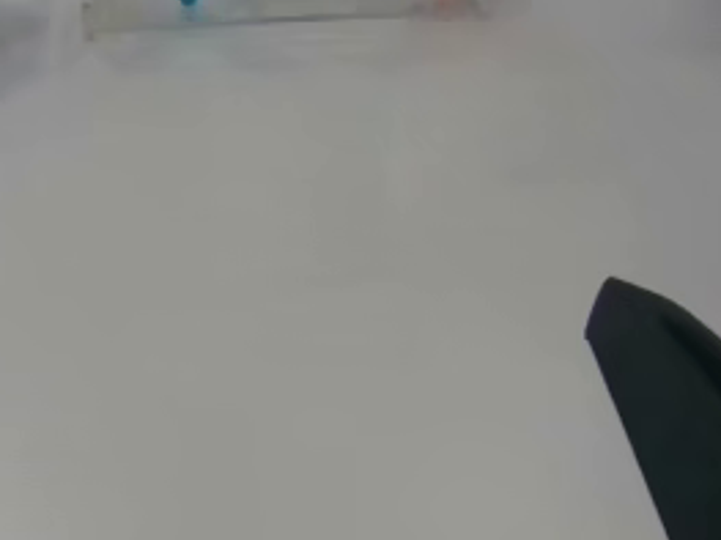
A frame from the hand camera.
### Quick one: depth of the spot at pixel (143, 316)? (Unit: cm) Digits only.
32.4

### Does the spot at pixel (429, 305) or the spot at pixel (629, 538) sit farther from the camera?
spot at pixel (429, 305)

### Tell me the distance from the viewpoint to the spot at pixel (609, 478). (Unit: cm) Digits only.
28.9

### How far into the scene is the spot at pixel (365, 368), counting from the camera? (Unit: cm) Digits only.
31.5

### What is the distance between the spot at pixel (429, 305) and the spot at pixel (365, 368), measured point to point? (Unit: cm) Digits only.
4.2

